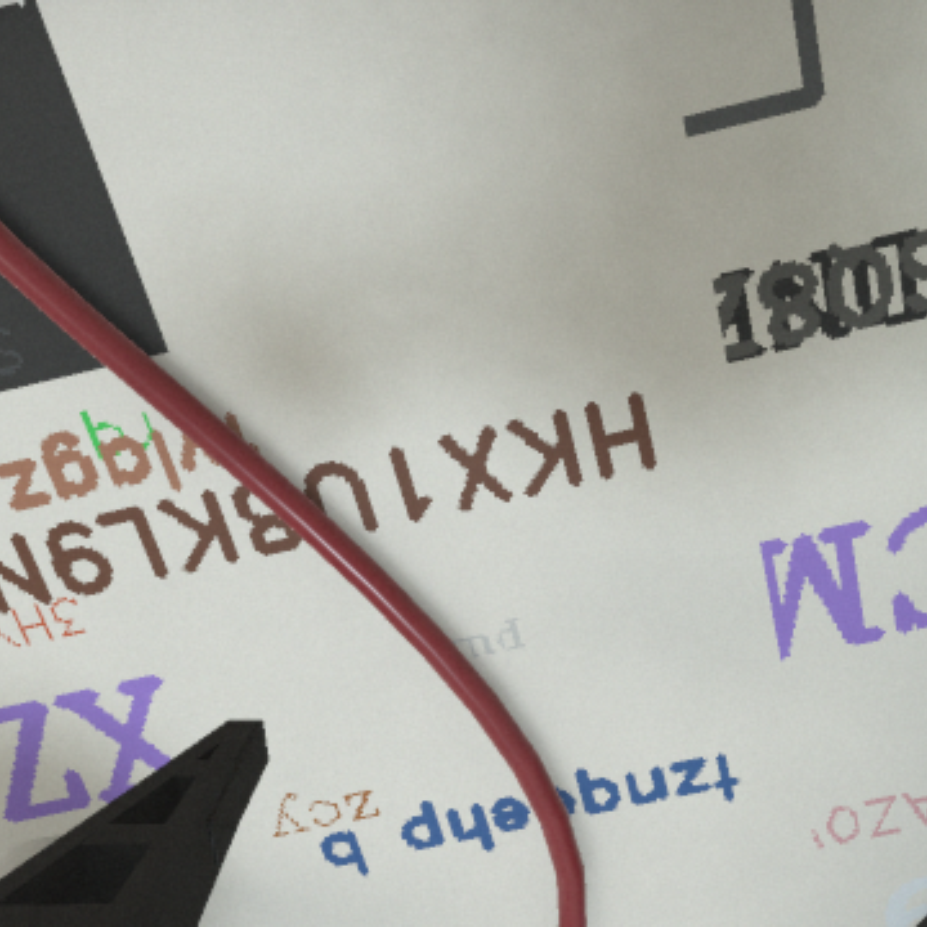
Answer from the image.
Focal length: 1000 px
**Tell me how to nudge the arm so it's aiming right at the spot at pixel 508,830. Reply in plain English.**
The gripper is lined up with the spot at pixel 508,830 once it moves 2.8 cm left and 7.7 cm down.

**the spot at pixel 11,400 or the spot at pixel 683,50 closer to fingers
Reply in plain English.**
Of the spot at pixel 683,50 and the spot at pixel 11,400, the fingertips are closer to the spot at pixel 683,50.

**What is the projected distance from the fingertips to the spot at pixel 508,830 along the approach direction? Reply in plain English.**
Along the tool axis, the spot at pixel 508,830 sits beyond the tool tip by 7.2 cm.

